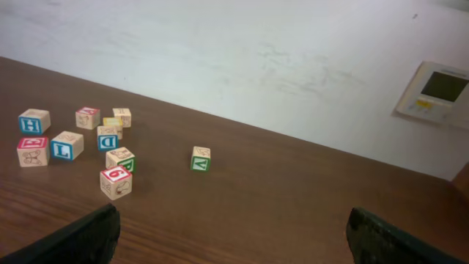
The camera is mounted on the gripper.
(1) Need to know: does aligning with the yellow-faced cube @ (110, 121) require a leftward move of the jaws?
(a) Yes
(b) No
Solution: a
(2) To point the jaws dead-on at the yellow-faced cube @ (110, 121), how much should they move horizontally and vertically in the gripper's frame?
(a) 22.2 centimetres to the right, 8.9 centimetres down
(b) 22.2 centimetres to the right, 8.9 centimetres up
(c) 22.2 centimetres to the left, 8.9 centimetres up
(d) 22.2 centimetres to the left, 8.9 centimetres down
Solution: d
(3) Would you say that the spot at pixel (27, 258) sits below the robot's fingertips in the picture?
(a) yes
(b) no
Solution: a
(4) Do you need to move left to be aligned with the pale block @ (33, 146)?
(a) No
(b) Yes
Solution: b
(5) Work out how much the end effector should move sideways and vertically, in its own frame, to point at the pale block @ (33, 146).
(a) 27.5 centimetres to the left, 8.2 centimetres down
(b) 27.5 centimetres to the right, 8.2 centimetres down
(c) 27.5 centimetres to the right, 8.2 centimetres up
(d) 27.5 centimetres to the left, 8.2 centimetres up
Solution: a
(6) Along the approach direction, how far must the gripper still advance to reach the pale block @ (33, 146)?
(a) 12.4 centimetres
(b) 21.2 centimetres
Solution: b
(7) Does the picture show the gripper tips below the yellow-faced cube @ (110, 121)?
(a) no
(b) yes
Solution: b
